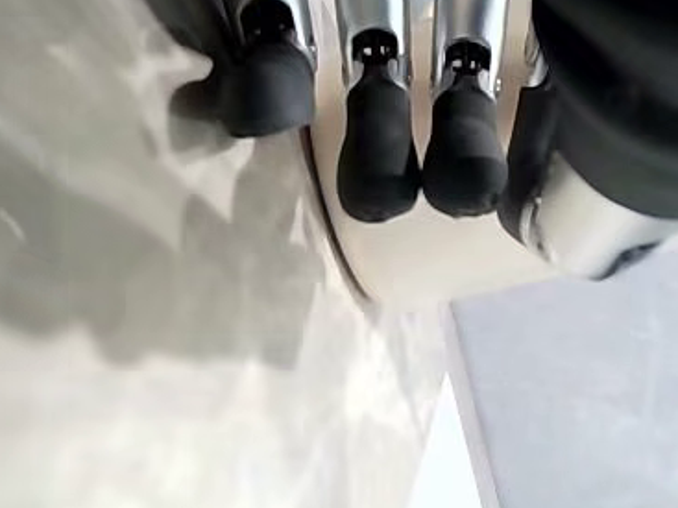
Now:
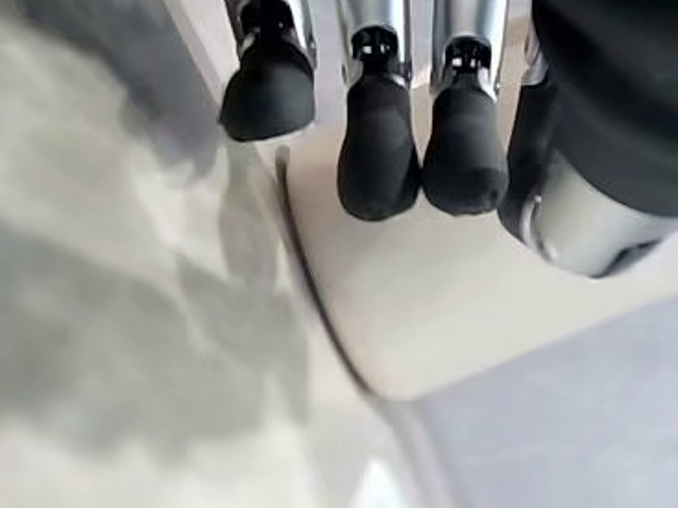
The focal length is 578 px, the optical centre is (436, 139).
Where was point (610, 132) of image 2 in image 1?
on the gripper
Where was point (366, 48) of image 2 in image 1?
on the gripper
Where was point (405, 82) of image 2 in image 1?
on the gripper
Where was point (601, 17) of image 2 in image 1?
on the gripper
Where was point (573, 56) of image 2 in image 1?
on the gripper
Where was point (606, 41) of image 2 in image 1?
on the gripper
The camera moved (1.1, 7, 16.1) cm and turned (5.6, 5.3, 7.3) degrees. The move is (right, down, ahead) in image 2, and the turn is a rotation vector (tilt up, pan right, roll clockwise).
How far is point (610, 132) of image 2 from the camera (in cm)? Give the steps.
Match in image 1: it moves with the camera, so can't triangulate
Depth ≈ 7.3 cm
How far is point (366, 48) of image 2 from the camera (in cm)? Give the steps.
Match in image 1: it moves with the camera, so can't triangulate
Depth ≈ 13.5 cm
